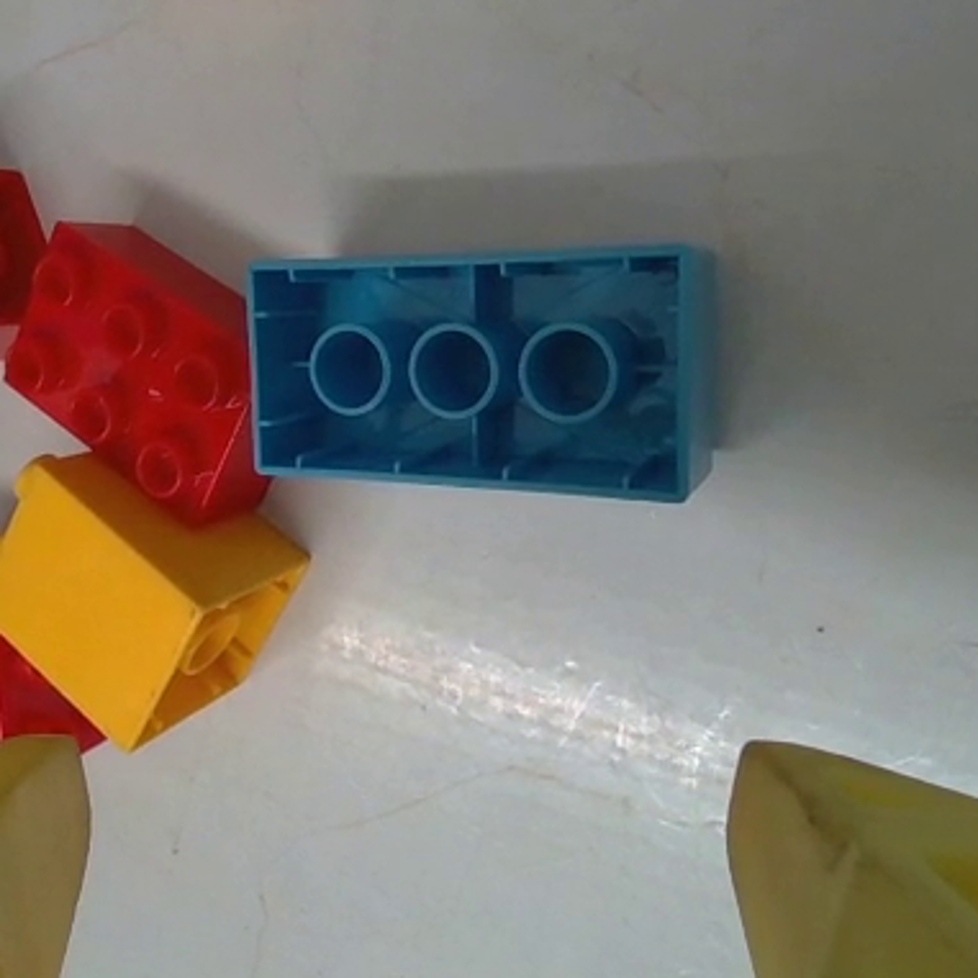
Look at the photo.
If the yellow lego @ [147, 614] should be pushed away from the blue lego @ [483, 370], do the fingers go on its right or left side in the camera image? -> right
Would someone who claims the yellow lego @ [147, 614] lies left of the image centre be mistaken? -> no
